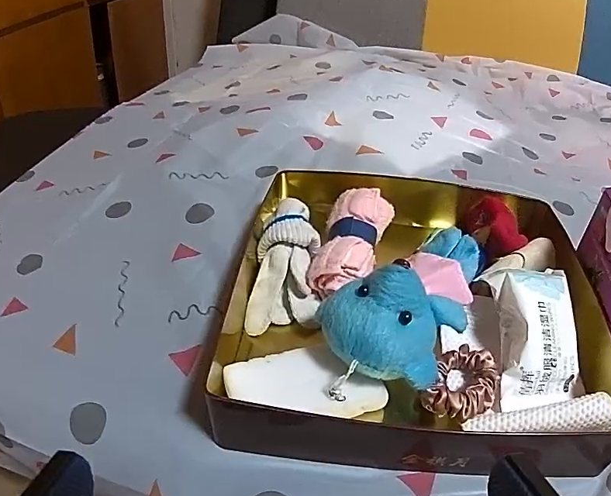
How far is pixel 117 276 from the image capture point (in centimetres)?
41.2

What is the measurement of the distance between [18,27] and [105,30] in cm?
33.2

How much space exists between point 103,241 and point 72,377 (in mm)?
177

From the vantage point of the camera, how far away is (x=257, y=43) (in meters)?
1.052

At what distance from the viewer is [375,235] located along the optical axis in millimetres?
406

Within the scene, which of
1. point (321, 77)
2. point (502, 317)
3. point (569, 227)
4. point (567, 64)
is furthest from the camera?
point (567, 64)

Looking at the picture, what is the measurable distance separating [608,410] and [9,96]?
121.4 centimetres

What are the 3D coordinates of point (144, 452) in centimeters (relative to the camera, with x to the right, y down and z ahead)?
(-10.4, 12.9, 27.4)

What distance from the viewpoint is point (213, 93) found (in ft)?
2.706

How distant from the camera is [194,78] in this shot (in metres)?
0.923

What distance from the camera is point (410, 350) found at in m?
0.276

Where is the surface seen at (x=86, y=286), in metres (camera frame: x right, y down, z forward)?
(-0.199, 0.031, 0.401)

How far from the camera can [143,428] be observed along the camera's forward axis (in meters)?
0.286

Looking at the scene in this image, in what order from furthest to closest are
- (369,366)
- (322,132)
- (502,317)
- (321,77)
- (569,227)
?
(321,77), (322,132), (569,227), (502,317), (369,366)

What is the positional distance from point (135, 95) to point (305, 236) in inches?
49.89

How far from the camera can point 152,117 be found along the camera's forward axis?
0.729 m

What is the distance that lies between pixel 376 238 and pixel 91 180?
0.380 metres

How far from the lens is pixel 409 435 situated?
23.7cm

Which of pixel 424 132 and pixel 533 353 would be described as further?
pixel 424 132

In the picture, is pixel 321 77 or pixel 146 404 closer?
pixel 146 404

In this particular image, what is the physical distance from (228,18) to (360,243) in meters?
1.113

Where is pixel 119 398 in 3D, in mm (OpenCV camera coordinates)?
(-131, 103, 305)
